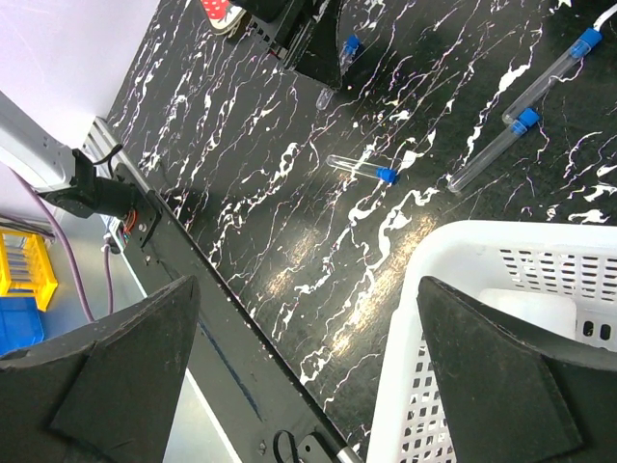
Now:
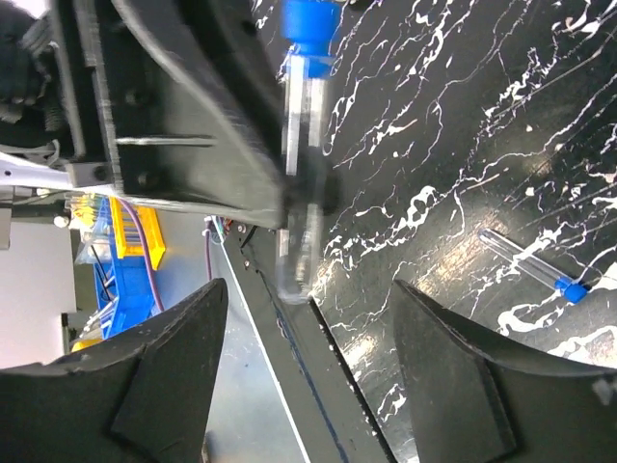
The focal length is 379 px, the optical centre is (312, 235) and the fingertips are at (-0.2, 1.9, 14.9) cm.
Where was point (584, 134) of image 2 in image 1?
[379, 82]
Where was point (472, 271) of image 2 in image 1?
[328, 190]
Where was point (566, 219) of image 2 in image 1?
[377, 134]
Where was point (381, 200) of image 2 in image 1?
[260, 164]
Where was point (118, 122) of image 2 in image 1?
out of view
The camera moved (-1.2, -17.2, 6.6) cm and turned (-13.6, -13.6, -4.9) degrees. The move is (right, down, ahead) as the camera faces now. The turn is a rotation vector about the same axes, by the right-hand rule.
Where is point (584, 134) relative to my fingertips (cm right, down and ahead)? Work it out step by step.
Match in image 1: (379, 82)
Lens distortion: small
Corrected for the turn = (379, 82) rotated by (13.6, 13.6, 4.9) degrees = (517, -44)
Parallax in y = -44 - 134 = -178 px
Pixels from centre = -44 - 235 = -279 px
Depth = (focal length × move down - pixels from centre × move ahead) / parallax = (379 × (-17.2) - (-279) × 6.6) / (-178) = (-6518.8 - (-1841.4)) / (-178) = -4677.4 / (-178) = 26.3 cm
Right of the camera ≈ 19.2 cm
Down from the camera ≈ -7.1 cm
From the fingertips = (right, down, depth) - fingertips = (19.2, -7.1, 26.3) - (-0.2, 1.9, 14.9) = (19.4, -9.0, 11.4) cm
If I closed now, would that point be between the fingertips? no
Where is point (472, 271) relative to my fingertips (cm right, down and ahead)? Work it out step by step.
Match in image 1: (328, 190)
Lens distortion: small
Corrected for the turn = (328, 190) rotated by (13.6, 13.6, 4.9) degrees = (433, 96)
Parallax in y = 96 - 271 = -175 px
Pixels from centre = 96 - 235 = -139 px
Depth = (focal length × move down - pixels from centre × move ahead) / parallax = (379 × (-17.2) - (-139) × 6.6) / (-175) = (-6518.8 - (-917.4)) / (-175) = -5601.4 / (-175) = 32.0 cm
Right of the camera ≈ 13.7 cm
Down from the camera ≈ 3.0 cm
From the fingertips = (right, down, depth) - fingertips = (13.7, 3.0, 32.0) - (-0.2, 1.9, 14.9) = (13.9, 1.1, 17.1) cm
If I closed now, would that point be between the fingertips? no
